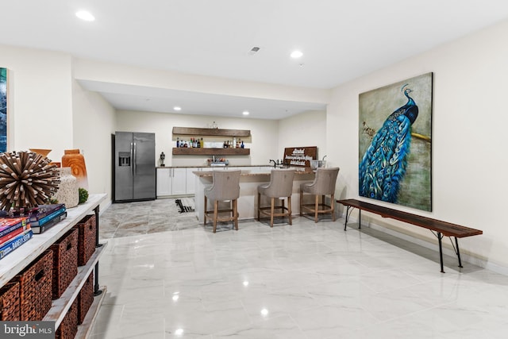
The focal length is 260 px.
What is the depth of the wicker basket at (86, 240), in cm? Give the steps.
Edges: (86, 215), (87, 261)
Physical span: about 32.7 cm
Apparent span = sqrt((87 - 86)^2 + (261 - 215)^2) = 46 px
Distance = focal length * physical span / apparent span = 260 * 32.7 / 46 = 184.8 cm
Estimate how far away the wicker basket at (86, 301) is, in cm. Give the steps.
Edges: (92, 273), (78, 324)
Physical span: about 39.2 cm
Apparent span = sqrt((92 - 78)^2 + (324 - 273)^2) = 53 px
Distance = focal length * physical span / apparent span = 260 * 39.2 / 53 = 192.3 cm
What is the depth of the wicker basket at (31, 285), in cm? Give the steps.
Edges: (40, 255), (40, 320)
Physical span: about 30.2 cm
Apparent span = 320 - 255 = 65 px
Distance = focal length * physical span / apparent span = 260 * 30.2 / 65 = 120.8 cm
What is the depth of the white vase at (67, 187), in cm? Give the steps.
Edges: (66, 167), (66, 208)
Physical span: about 27.5 cm
Apparent span = 208 - 167 = 41 px
Distance = focal length * physical span / apparent span = 260 * 27.5 / 41 = 174.4 cm
